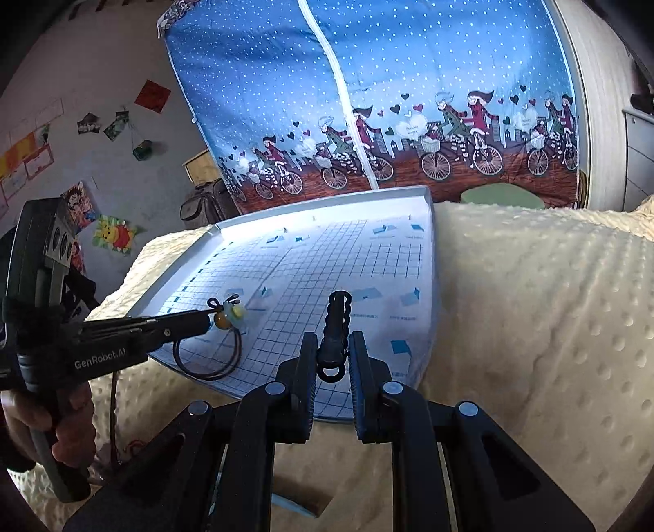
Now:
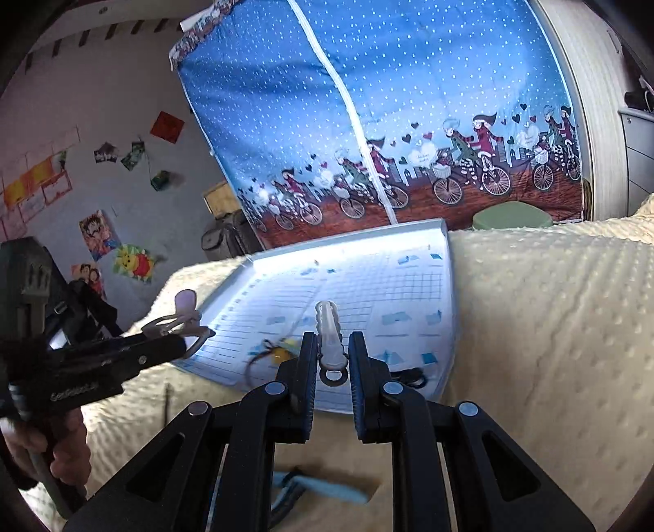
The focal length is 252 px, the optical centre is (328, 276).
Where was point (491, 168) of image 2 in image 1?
[484, 146]
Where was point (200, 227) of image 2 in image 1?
[180, 196]
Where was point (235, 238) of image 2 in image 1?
[214, 208]
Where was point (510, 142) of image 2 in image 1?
[506, 122]
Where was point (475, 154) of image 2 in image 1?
[468, 131]
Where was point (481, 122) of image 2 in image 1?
[476, 98]
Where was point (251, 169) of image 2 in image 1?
[232, 136]
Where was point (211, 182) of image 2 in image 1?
[193, 151]
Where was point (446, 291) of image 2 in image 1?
[426, 267]
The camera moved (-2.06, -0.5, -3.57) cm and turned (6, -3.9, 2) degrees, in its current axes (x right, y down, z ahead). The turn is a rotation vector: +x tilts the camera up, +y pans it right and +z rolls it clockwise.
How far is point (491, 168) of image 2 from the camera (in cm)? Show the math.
Match in image 1: (484, 146)
Lens distortion: too large to triangulate
Depth by eye ~ 60.9 cm
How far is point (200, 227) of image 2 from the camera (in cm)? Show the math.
Match in image 1: (180, 196)
Lens distortion: too large to triangulate
Depth by eye ~ 226.6 cm
